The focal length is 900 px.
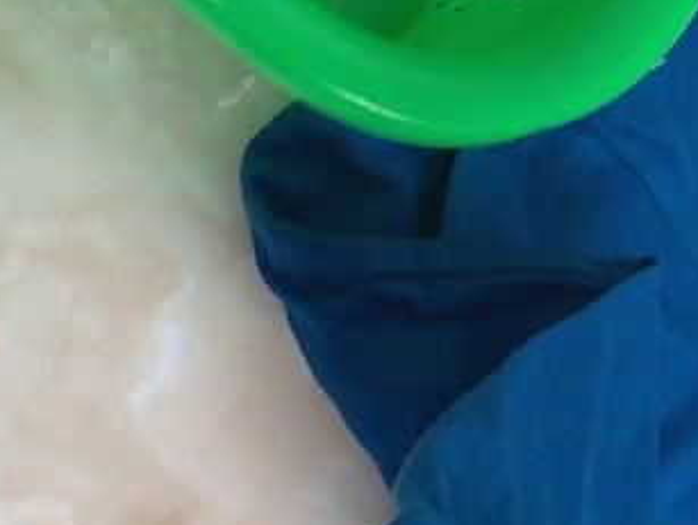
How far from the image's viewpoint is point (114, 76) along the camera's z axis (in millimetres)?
242

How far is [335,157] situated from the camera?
0.255 m

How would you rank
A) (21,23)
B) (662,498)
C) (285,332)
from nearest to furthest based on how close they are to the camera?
(21,23)
(285,332)
(662,498)

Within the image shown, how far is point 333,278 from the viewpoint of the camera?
0.243 m

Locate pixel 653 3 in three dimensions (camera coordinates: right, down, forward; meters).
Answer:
(0.061, -0.051, 0.182)

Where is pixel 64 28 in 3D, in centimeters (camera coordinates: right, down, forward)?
(-7.3, -6.0, 23.8)

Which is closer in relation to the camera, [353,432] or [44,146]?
[44,146]

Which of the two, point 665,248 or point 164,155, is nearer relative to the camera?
point 164,155

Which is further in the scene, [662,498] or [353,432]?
[662,498]

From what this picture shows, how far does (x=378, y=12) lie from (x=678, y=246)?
12.3cm

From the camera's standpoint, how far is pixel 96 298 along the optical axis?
0.781 feet

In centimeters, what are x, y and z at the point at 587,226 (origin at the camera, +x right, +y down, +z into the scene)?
(7.5, -1.1, 28.2)

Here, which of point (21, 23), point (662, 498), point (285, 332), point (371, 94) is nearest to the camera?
point (371, 94)

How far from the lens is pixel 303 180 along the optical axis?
0.827 ft

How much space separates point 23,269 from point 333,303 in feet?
0.266

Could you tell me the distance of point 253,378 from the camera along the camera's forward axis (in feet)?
0.826

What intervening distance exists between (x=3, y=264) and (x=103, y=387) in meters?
0.040

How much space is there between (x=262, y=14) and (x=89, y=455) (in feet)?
0.439

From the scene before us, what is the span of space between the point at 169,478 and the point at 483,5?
14.9cm

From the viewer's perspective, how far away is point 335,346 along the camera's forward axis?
0.249 metres

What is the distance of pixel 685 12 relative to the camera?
0.184 metres

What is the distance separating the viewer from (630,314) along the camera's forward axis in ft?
0.778
